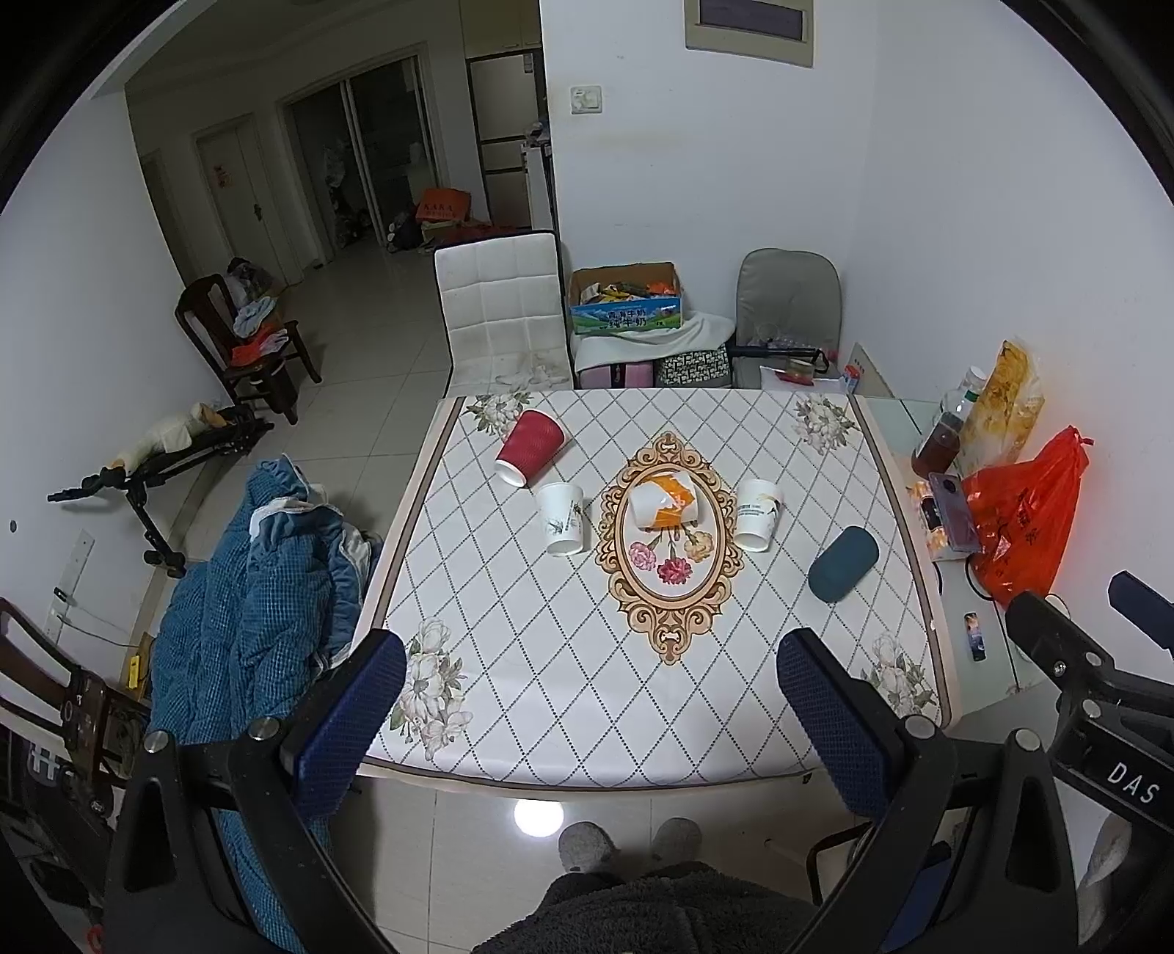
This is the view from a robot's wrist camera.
Which side of the dark teal cylindrical cup at pixel (x=843, y=563) would you tap to send it toward the middle of the picture, left or right?
[A] left
[B] right
B
Suppose each object is pasted where the other one was. Is the orange-and-white paper cup at pixel (x=664, y=501) now to the left or right of the dark teal cylindrical cup at pixel (x=843, y=563)?
[A] left
[B] right
B
